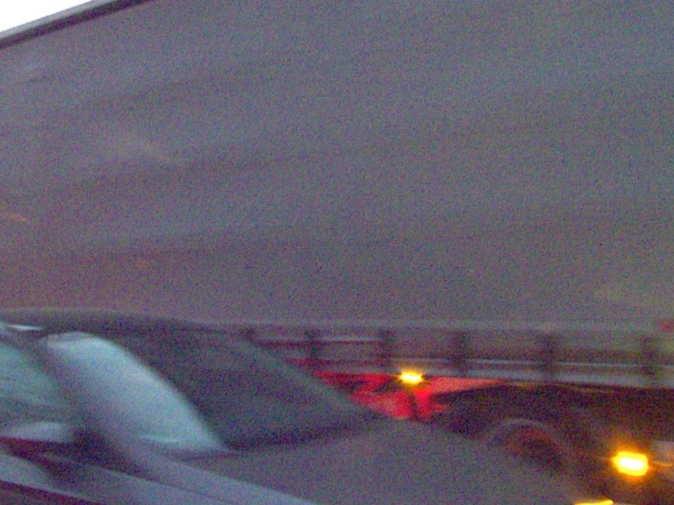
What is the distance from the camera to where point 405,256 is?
18.9ft

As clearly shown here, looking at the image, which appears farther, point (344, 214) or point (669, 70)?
point (344, 214)

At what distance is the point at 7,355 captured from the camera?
5.17m

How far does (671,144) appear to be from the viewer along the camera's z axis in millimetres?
4931

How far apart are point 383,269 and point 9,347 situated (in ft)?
8.07

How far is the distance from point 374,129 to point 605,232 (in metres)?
1.61

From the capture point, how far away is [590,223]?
17.0 feet

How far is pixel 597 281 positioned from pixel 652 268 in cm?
29

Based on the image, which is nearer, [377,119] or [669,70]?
[669,70]

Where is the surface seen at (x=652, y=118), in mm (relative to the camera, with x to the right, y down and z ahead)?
(1632, -685, 5005)

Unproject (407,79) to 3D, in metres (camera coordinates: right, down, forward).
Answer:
(0.43, -1.08, 5.84)

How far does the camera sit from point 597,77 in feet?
17.0

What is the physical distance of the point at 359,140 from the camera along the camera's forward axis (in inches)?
233

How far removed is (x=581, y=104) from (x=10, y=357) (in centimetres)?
361

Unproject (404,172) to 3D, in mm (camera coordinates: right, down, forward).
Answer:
(407, -493, 5773)

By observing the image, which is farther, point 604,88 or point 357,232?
point 357,232

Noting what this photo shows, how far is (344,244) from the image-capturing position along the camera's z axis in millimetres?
5998

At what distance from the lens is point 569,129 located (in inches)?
206

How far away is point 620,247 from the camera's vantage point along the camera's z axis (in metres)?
5.11

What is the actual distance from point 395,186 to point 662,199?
1586mm

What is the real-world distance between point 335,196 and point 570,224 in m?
1.56
